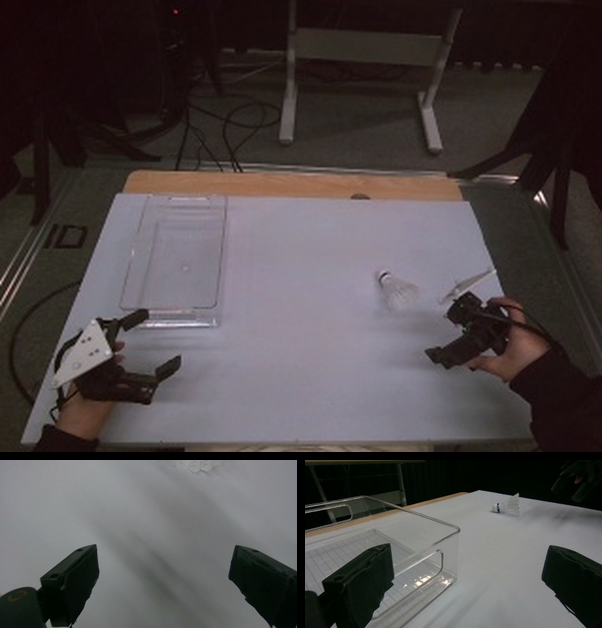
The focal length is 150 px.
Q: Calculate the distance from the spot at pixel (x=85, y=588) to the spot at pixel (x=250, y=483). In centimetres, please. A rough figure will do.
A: 18 centimetres
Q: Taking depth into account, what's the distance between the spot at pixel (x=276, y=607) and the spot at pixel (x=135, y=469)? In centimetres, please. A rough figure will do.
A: 16 centimetres
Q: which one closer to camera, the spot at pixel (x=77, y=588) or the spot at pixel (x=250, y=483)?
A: The spot at pixel (x=77, y=588)
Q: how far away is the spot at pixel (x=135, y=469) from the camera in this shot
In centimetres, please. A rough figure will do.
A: 16 centimetres
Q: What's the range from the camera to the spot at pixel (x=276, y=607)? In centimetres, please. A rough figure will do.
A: 6 centimetres
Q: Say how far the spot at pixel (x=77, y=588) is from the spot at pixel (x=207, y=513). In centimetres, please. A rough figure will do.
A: 14 centimetres
